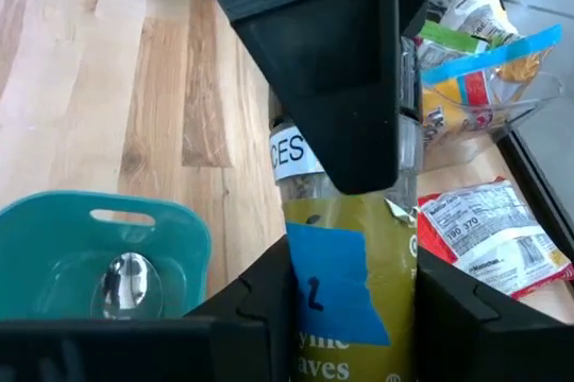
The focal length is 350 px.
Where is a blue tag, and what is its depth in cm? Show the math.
Location: (338, 314)
Opposite edges: (331, 228), (345, 341)
Span in pixels = sqrt((345 - 331)**2 + (341 - 228)**2) = 114 px
Real span ~ 2.5 cm
Distance = focal length * real span / span in pixels = 350 * 2.5 / 114 = 7.7 cm
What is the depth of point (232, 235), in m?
0.260
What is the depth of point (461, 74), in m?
0.263
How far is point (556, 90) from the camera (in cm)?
31.9
